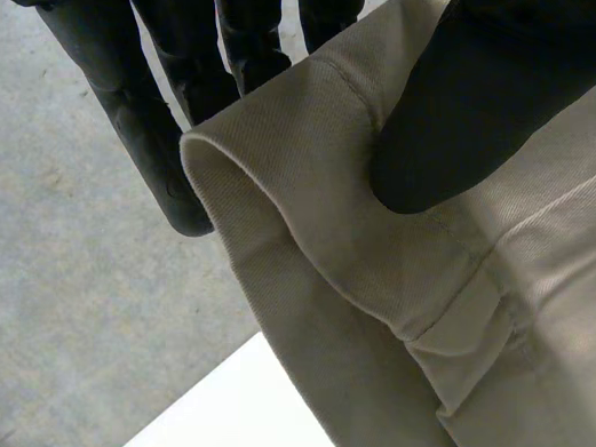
Which has the larger depth value, the spot at pixel x=231, y=431 or the spot at pixel x=64, y=318?
1) the spot at pixel x=231, y=431
2) the spot at pixel x=64, y=318
2
please estimate depth for the spot at pixel x=63, y=310
1) 54 inches
2) 201 inches
3) 28 inches
4) 105 inches
3
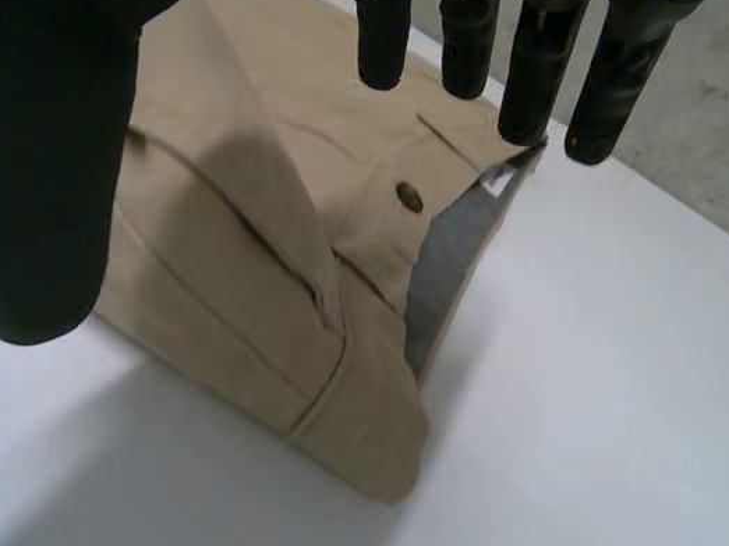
Which has the larger depth value, the spot at pixel x=658, y=268 or the spot at pixel x=676, y=91?
1) the spot at pixel x=676, y=91
2) the spot at pixel x=658, y=268
1
please estimate depth for the spot at pixel x=726, y=282
1) 38 inches
2) 21 inches
2
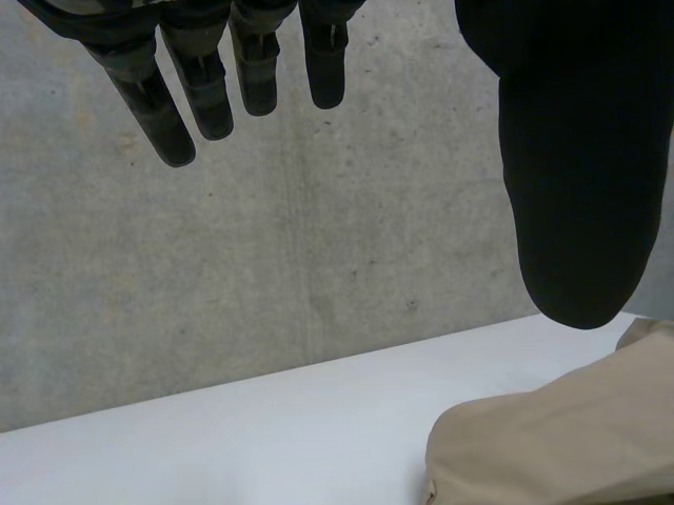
Which has the larger depth value, the spot at pixel x=31, y=349 or the spot at pixel x=326, y=346?
1) the spot at pixel x=31, y=349
2) the spot at pixel x=326, y=346
2
please estimate depth for the spot at pixel x=204, y=342
1) 49 inches
2) 87 inches
3) 15 inches
4) 27 inches
4
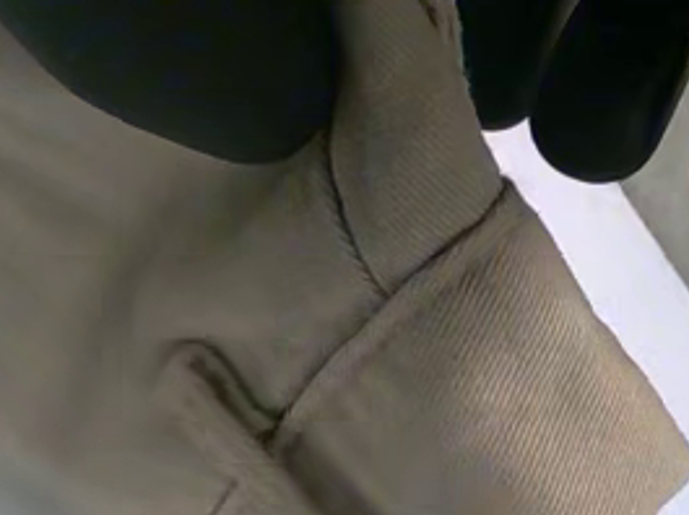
please estimate depth for the spot at pixel x=560, y=206
1) 56 inches
2) 28 inches
3) 223 inches
4) 112 inches
2
